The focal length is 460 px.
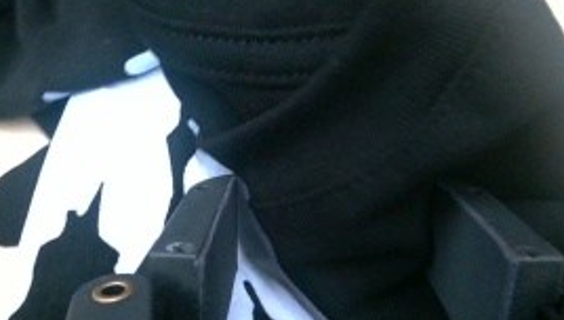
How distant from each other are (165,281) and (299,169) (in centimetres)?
3.6

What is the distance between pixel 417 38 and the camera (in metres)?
0.082

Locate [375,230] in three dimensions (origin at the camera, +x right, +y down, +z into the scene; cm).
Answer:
(1.9, 1.4, 9.2)

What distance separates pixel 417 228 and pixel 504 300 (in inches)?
1.02

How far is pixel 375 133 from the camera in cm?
8.8

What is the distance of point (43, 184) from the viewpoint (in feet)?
0.463

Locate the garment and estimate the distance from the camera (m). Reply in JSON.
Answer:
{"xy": [430, 83], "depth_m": 0.083}

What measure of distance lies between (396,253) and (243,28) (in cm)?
5.5

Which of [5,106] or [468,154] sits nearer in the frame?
[468,154]

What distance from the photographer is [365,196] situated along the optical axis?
88mm

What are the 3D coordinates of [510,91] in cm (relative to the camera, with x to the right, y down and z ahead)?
(4.0, -1.2, 8.0)

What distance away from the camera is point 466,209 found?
82 millimetres

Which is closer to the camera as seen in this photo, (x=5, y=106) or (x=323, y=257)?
(x=323, y=257)

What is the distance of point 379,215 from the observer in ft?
0.301

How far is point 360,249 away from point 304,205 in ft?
0.049

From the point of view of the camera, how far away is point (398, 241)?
93mm

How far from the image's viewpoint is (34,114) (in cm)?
16.2

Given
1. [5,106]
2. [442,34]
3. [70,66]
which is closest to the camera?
[442,34]
